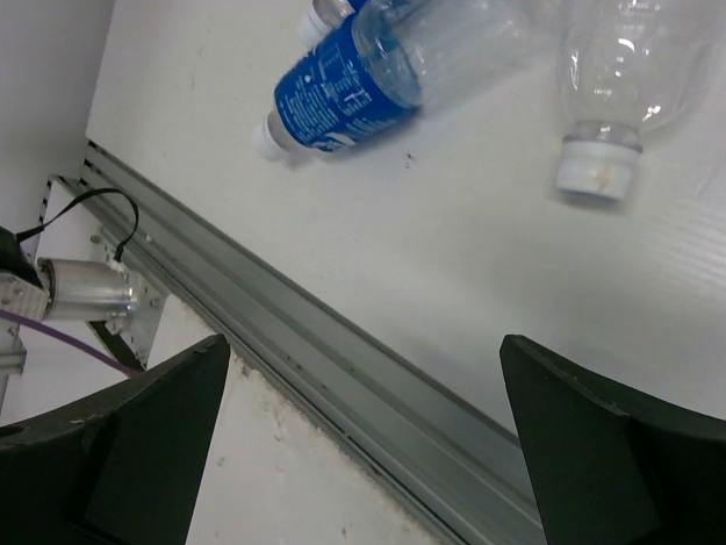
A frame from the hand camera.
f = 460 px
Between the spot at (690, 266) and the spot at (343, 226), which is at greater depth?
A) the spot at (343, 226)
B) the spot at (690, 266)
Answer: A) the spot at (343, 226)
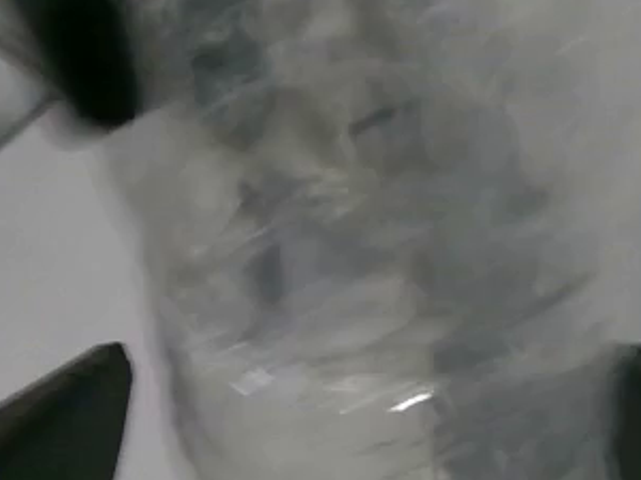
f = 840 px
Between the spot at (30, 212) and the spot at (633, 299), which is at greater depth?
A) the spot at (633, 299)
B) the spot at (30, 212)
Answer: B) the spot at (30, 212)
